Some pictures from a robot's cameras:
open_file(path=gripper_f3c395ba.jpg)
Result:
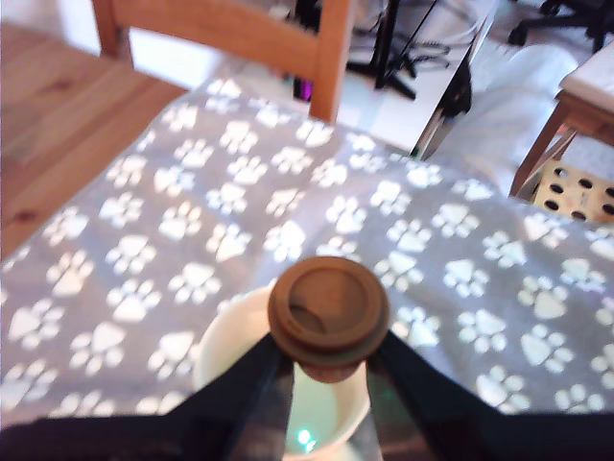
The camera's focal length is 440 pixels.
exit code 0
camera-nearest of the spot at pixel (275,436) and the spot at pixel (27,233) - the spot at pixel (275,436)
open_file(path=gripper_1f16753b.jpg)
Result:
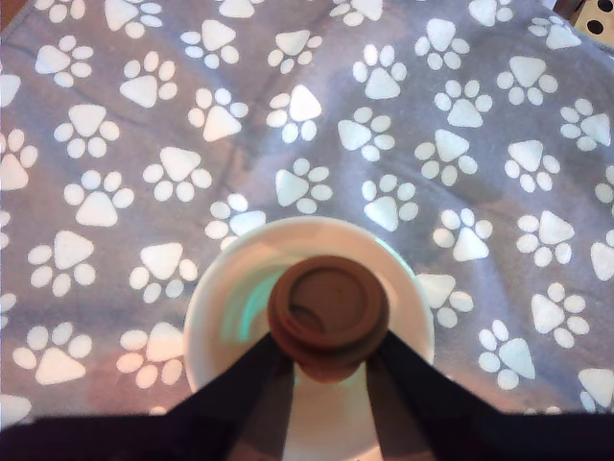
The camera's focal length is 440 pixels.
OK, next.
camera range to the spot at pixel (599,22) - 1.021m
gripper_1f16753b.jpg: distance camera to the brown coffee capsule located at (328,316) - 0.096m
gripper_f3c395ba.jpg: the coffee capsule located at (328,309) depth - 0.099m
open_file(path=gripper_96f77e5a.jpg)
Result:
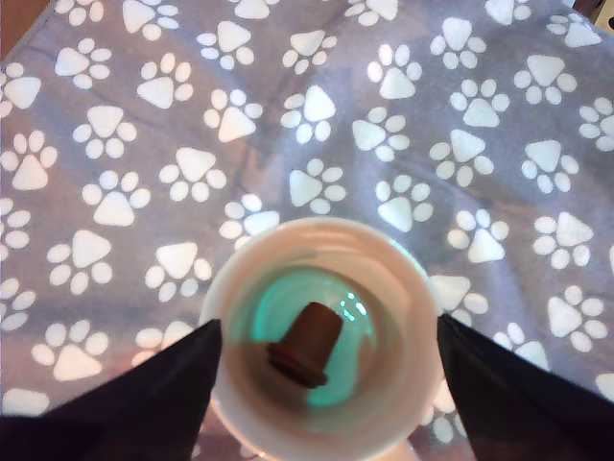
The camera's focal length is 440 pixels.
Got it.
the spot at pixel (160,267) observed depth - 0.224m
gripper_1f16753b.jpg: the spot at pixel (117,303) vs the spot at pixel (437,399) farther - the spot at pixel (117,303)
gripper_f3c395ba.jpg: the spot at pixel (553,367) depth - 0.283m
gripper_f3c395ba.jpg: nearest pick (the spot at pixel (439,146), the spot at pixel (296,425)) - the spot at pixel (296,425)
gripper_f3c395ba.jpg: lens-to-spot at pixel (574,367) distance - 0.283m
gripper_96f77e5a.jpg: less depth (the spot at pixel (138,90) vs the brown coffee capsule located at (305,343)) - the brown coffee capsule located at (305,343)
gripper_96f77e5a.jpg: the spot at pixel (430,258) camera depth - 0.229m
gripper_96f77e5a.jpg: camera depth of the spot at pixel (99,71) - 0.247m
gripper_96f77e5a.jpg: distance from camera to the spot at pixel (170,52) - 0.251m
